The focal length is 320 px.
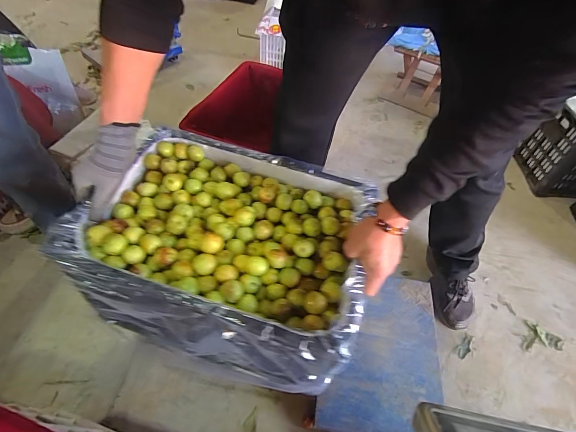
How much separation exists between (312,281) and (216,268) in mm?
165

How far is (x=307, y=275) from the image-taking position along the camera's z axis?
55.7 centimetres

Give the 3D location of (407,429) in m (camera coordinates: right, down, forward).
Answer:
(0.262, 0.467, 0.697)

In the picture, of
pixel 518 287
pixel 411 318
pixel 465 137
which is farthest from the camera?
pixel 518 287

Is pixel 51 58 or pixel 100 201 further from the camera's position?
pixel 51 58

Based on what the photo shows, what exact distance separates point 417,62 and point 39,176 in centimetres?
160.9

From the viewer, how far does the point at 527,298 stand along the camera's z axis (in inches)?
39.89

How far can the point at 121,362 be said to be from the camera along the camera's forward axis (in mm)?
820

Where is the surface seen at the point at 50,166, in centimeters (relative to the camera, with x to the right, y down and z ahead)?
(-57.1, -11.9, 76.6)

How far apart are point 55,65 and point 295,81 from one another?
94.9 centimetres

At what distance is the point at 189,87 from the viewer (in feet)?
5.296

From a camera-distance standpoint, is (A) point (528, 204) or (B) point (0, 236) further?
(A) point (528, 204)

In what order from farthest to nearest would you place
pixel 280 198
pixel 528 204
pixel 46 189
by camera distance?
pixel 528 204
pixel 46 189
pixel 280 198

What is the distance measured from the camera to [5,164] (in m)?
0.651

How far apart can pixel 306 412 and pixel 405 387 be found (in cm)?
24.0

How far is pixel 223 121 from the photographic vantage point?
1198mm

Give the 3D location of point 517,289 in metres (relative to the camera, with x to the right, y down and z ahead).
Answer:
(0.722, 0.230, 1.001)

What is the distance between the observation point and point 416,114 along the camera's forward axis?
4.966 feet

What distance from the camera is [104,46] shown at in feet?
1.508

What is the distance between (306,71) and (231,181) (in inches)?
10.01

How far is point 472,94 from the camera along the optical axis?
396mm

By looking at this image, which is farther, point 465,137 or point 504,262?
point 504,262

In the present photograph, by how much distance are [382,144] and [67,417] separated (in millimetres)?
1342
